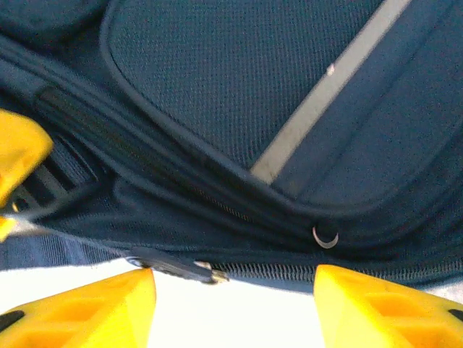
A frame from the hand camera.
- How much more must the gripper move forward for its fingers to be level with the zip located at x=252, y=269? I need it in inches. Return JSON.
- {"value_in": 0.9}
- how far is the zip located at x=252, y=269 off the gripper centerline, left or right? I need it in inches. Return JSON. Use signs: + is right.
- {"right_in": 0.3}
